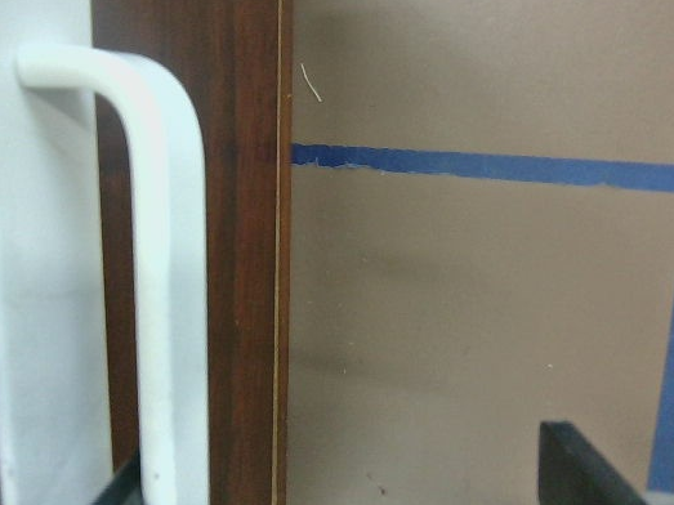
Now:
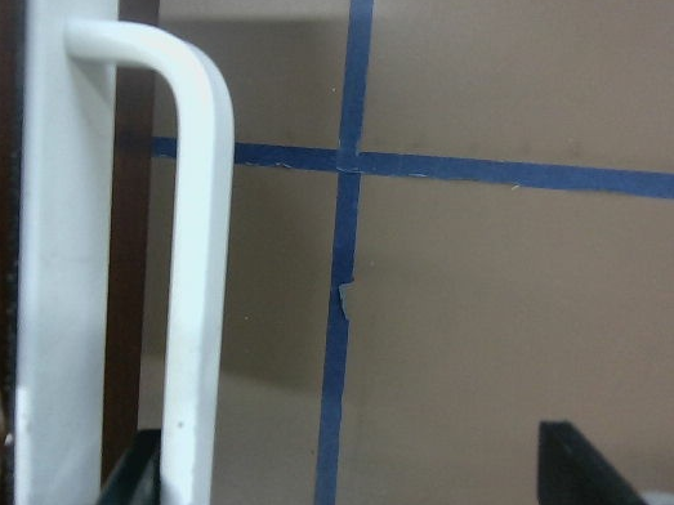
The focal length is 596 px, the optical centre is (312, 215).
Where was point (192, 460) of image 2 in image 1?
moved
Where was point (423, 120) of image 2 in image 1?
out of view
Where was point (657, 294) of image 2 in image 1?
out of view
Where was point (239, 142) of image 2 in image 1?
[540, 156]
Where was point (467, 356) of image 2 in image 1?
out of view
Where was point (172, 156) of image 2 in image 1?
[455, 172]
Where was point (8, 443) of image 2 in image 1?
moved
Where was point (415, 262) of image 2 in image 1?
out of view
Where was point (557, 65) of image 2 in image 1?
out of view
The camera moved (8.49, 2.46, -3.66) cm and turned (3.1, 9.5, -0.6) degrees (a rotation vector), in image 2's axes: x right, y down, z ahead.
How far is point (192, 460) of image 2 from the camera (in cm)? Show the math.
Match in image 1: it moved, so can't triangulate
Depth by eye ≈ 12.6 cm
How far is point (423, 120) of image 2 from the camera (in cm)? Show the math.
Match in image 1: out of view, so can't triangulate
Depth by eye ≈ 25.5 cm
